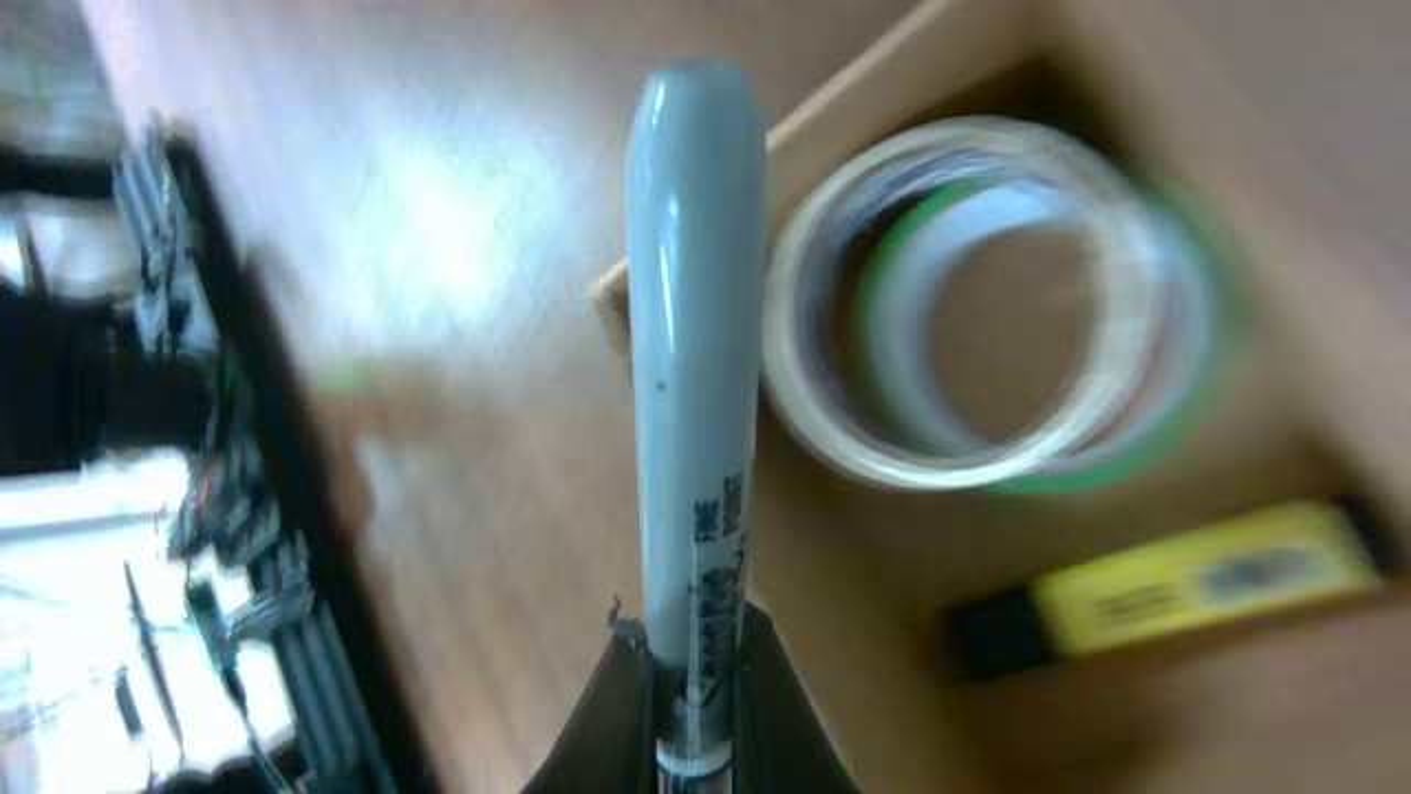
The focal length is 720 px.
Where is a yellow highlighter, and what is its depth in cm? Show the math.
Pixel: (1306, 552)
Edge pixels: (1159, 541), (1179, 629)
Apparent size = √((1179 - 1159)² + (629 - 541)²) = 90 px
Real size ≈ 2.5 cm
Distance from the camera = focal length · real size / apparent size = 720 · 2.5 / 90 = 20.0 cm
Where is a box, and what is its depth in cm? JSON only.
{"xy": [1251, 706], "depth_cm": 20.6}
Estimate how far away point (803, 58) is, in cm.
27.6
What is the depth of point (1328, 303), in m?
0.150
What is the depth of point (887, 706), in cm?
20.1
